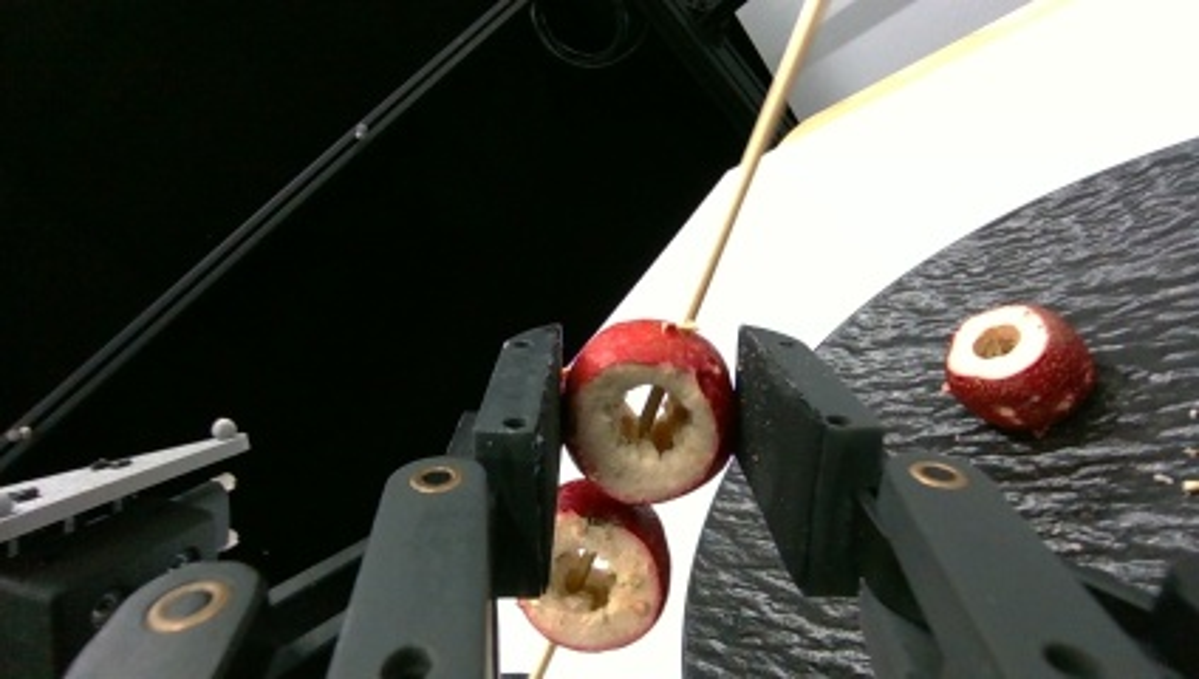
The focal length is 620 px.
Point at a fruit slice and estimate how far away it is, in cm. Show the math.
Position in the image: (1016, 360)
Endpoints: (969, 317), (1067, 415)
Size in the image = √((1067 - 969)² + (415 - 317)²) = 139 px
Real size ≈ 3.2 cm
Depth = focal length · real size / size in the image = 620 · 3.2 / 139 = 14.3 cm
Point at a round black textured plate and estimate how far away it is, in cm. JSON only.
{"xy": [1092, 253], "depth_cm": 16.5}
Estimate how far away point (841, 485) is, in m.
0.074
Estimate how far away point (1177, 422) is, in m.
0.126
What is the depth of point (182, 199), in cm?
111.3
